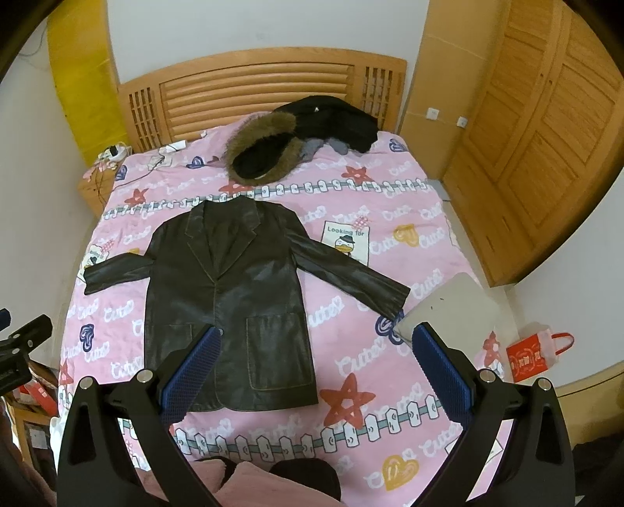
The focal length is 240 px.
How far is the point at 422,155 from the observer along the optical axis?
154.3 centimetres

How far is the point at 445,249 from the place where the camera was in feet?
2.824

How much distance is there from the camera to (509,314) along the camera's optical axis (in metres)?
1.237

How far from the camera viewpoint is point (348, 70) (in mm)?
1012

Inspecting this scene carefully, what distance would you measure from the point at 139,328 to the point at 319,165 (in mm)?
1023

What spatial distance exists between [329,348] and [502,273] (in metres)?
1.264

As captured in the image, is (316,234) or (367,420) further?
(316,234)

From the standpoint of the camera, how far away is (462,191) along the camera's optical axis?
4.822 feet

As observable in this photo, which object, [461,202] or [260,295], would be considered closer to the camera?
[260,295]

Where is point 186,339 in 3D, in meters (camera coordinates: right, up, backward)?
(-0.391, -0.246, -0.637)

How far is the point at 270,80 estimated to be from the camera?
1.033 meters

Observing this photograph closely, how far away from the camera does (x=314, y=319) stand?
704mm

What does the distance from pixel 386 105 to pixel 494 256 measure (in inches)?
45.95

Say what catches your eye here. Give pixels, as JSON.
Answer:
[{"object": "red bag", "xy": [534, 355]}]

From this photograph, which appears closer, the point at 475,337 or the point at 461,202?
the point at 475,337

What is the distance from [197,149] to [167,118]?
40.7 centimetres

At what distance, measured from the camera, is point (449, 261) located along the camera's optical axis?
0.836 metres

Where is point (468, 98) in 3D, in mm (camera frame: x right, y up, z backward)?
(1050, 1090, -1113)
